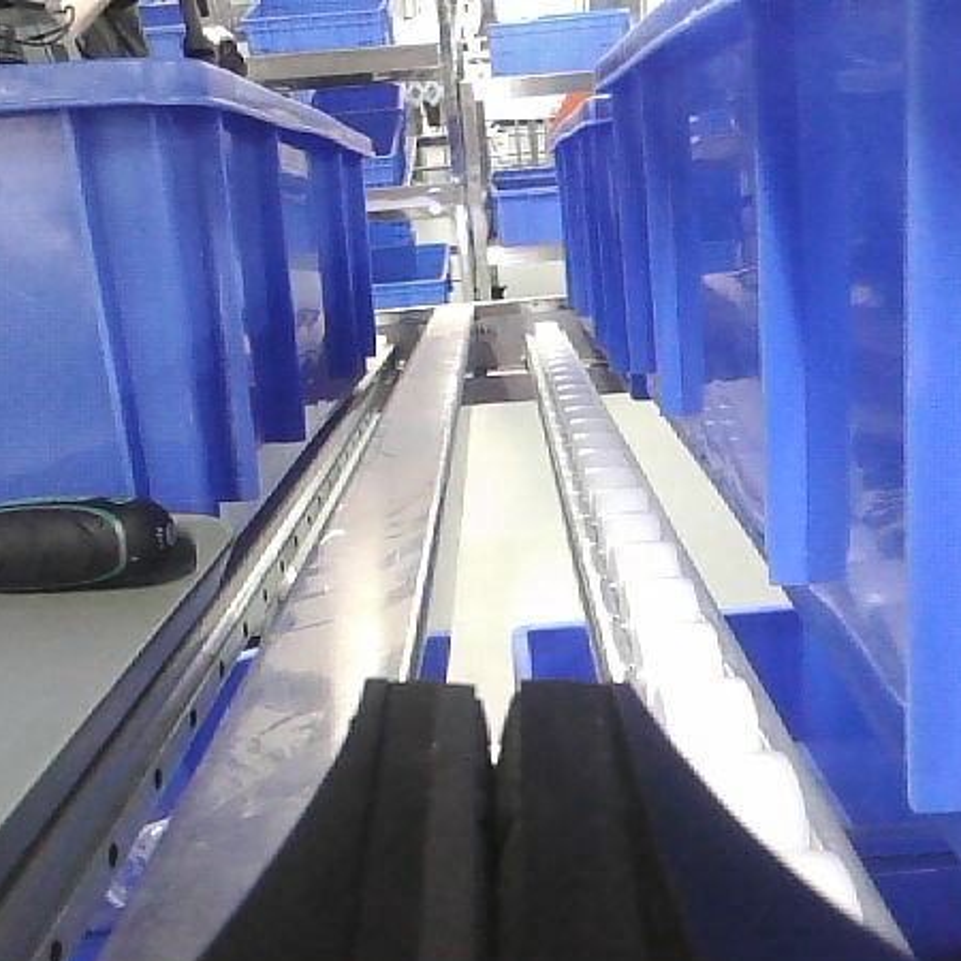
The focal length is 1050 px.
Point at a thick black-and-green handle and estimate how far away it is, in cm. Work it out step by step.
Position in the image: (16, 547)
Opposite edges: (15, 504), (19, 593)
Apparent span = sqrt((19 - 15)**2 + (593 - 504)**2) = 89 px
Real span ~ 3.1 cm
Distance = focal length * real span / apparent span = 1050 * 3.1 / 89 = 36.6 cm
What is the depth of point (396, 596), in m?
0.368
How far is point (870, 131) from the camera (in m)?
0.219
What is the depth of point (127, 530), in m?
0.340
